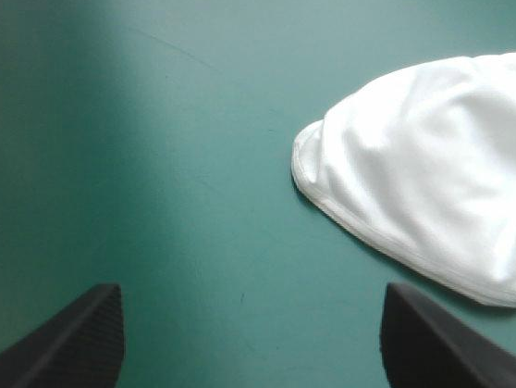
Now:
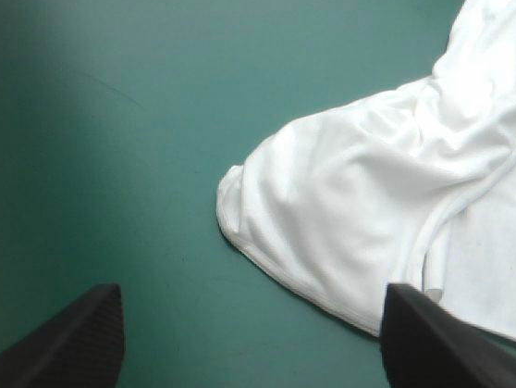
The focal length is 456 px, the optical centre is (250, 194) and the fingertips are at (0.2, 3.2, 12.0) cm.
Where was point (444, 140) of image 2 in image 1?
out of view
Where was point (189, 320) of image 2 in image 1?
[254, 269]
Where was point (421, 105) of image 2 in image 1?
out of view
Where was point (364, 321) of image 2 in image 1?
[468, 283]
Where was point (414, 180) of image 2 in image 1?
out of view
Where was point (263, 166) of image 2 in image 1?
[347, 115]
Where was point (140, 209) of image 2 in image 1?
[208, 161]
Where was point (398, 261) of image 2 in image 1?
[510, 217]
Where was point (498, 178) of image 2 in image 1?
out of view
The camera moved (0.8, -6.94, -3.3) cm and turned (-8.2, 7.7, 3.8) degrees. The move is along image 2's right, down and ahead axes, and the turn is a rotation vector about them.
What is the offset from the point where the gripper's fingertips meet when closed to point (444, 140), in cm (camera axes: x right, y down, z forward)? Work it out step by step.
Same point in image 1: out of view, so can't triangulate
Depth by eye ~ 30.7 cm
Right of the camera ~ 12.9 cm
Down from the camera ~ -3.6 cm
From the fingertips = (right, down, depth) - fingertips = (12.9, -3.6, 30.7) - (0.2, 3.2, 12.0) = (12.7, -6.8, 18.7) cm
Between the fingers? no
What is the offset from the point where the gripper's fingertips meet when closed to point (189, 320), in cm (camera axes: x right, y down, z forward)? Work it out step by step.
Same point in image 1: (254, 269)
Lens distortion: small
Without the rotation = (254, 269) rotated by (8.2, -7.7, -3.8) degrees = (196, 205)
Shift in y = 205 - 320 = -115 px
Pixels from centre = 205 - 194 = 11 px
Depth = (focal length * move down - pixels from centre * move ahead) / shift = (456 * (-6.94) - 11 * (-3.3)) / (-115) = (-3164.64 - (-36.3)) / (-115) = -3128.34 / (-115) = 27.2 cm
Right of the camera = (x - centre x) * depth / focal length = (189 - 250) * 27.2 / 456 = -3.6 cm
Down from the camera = (y - centre y) * depth / focal length = (320 - 194) * 27.2 / 456 = 7.5 cm
From the fingertips = (right, down, depth) - fingertips = (-3.6, 7.5, 27.2) - (0.2, 3.2, 12.0) = (-3.8, 4.3, 15.2) cm
Between the fingers? no
